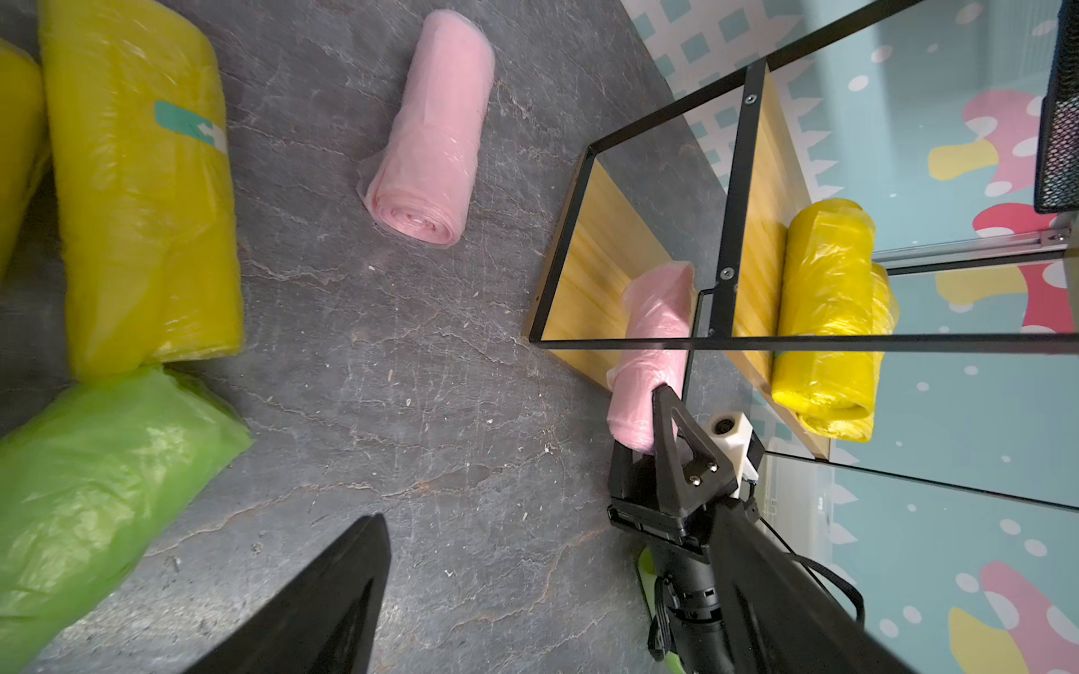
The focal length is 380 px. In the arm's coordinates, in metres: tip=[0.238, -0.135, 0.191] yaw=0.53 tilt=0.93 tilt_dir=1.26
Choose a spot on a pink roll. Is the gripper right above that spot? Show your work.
Pink roll: at (417, 197)
Going straight down, the gripper lands at: (327, 440)
Gap right in the picture ≈ 0.028 m
Gap up in the picture ≈ 0.132 m
Picture right, in the arm's axes = (cos(yaw), sin(yaw)) = (cos(0.53), sin(0.53)) = (0.863, 0.506)
Picture up, in the arm's axes = (-sin(yaw), cos(yaw)) = (-0.506, 0.863)
Move = gap right × picture right + gap up × picture up = 0.028 × (0.863, 0.506) + 0.132 × (-0.506, 0.863) = (-0.043, 0.128) m
Target = tip + move = (0.238, -0.135) + (-0.043, 0.128) = (0.195, -0.007) m
Distance to move = √((-0.043)² + 0.128²) = 0.135 m
Lined up (within 0.02 m)? 0.135 ≥ 0.02, so no
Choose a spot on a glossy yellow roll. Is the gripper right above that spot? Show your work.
Glossy yellow roll: at (132, 80)
Going straight down, the gripper lands at: (327, 440)
Gap right in the picture ≈ -0.087 m
Gap up in the picture ≈ 0.141 m
Picture right, in the arm's axes = (cos(yaw), sin(yaw)) = (cos(0.53), sin(0.53)) = (0.863, 0.506)
Picture up, in the arm's axes = (-sin(yaw), cos(yaw)) = (-0.506, 0.863)
Move = gap right × picture right + gap up × picture up = -0.087 × (0.863, 0.506) + 0.141 × (-0.506, 0.863) = (-0.146, 0.078) m
Target = tip + move = (0.238, -0.135) + (-0.146, 0.078) = (0.092, -0.057) m
Distance to move = √((-0.146)² + 0.078²) = 0.166 m
Lined up (within 0.02 m)? 0.166 ≥ 0.02, so no
